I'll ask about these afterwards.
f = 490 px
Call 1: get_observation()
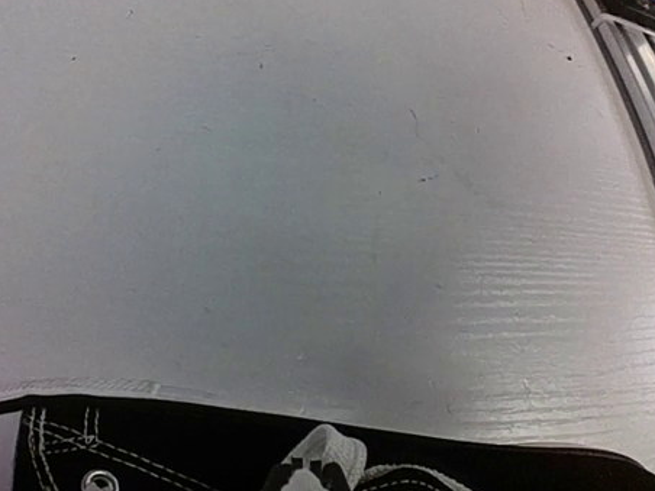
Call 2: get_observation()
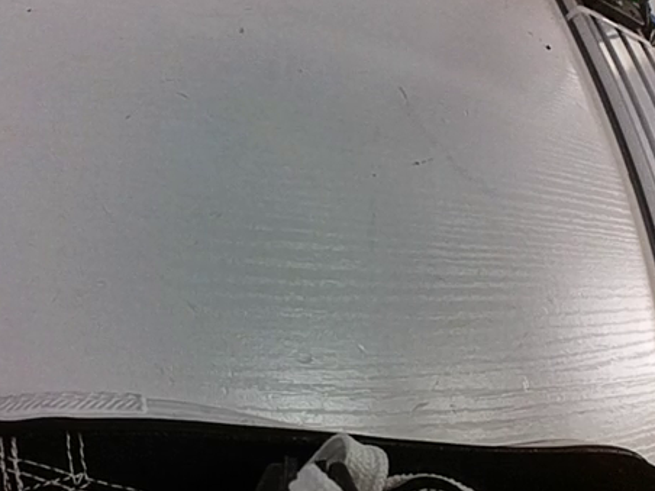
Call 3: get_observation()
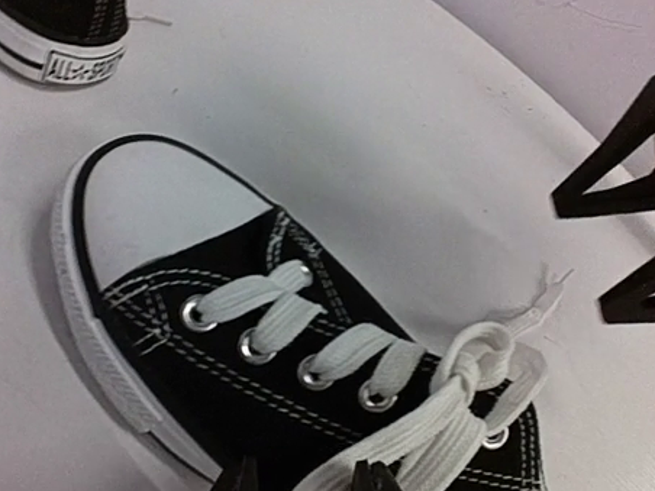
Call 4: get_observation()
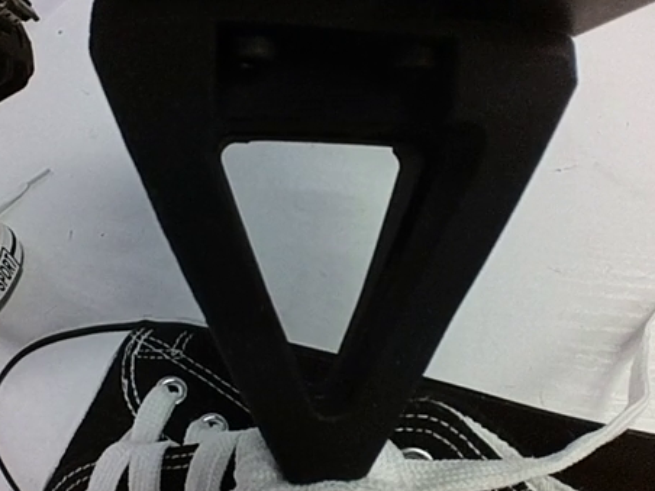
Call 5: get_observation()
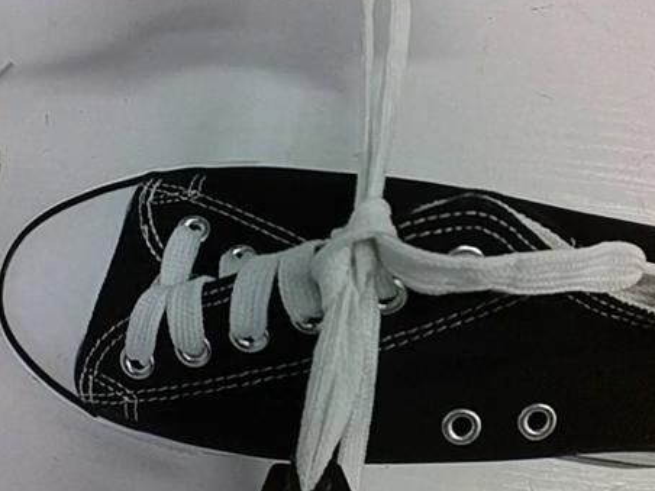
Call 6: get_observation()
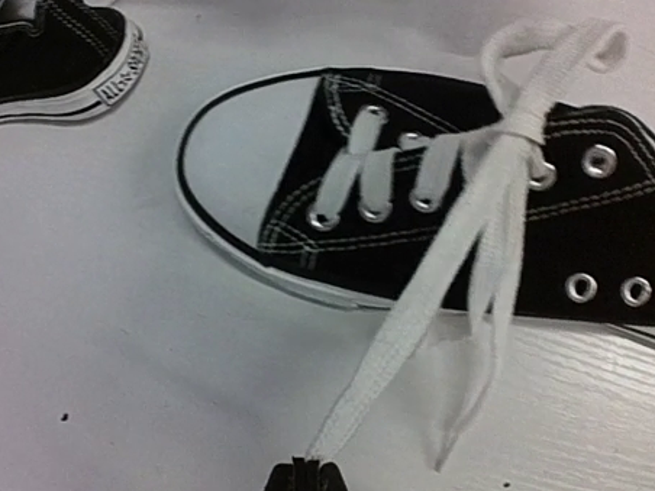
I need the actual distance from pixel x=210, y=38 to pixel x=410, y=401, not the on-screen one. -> Roughly 20.2 cm.
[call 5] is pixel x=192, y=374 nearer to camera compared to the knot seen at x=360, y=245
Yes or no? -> No.
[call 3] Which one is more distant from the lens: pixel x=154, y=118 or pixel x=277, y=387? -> Pixel x=154, y=118.
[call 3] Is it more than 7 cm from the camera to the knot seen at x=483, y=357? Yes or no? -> Yes.
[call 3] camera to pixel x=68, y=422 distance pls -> Roughly 12.3 cm.
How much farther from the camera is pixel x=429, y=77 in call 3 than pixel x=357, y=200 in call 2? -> 22.4 cm.
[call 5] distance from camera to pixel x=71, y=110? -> Roughly 21.5 cm.
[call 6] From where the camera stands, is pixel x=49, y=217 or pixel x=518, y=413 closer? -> Pixel x=518, y=413.
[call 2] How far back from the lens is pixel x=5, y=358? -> Roughly 11.5 cm.
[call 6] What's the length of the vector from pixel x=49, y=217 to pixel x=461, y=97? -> Roughly 22.0 cm.
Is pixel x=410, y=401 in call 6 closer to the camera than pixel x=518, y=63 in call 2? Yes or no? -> Yes.
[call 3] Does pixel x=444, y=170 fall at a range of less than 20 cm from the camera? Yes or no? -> No.
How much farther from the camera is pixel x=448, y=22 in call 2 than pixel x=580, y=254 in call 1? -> 3.6 cm.
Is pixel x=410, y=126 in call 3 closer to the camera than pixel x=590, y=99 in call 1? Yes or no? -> No.
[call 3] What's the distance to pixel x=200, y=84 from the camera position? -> Roughly 24.9 cm.
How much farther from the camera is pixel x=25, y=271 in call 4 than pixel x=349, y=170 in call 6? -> 8.3 cm.
